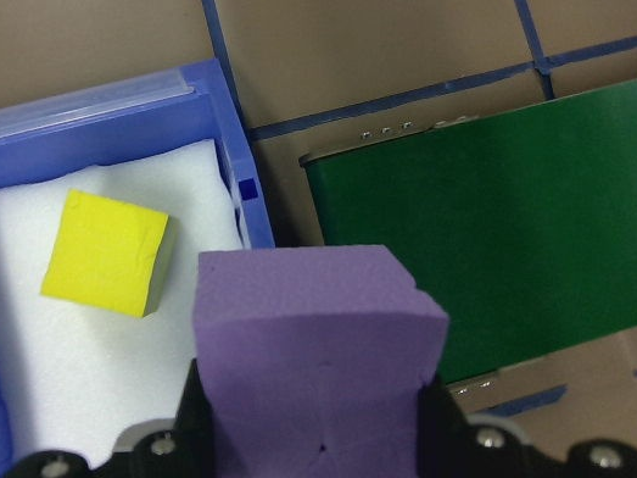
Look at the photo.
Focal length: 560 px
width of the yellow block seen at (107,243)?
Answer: 5.8 centimeters
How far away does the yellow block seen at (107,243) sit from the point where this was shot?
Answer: 31.9 centimeters
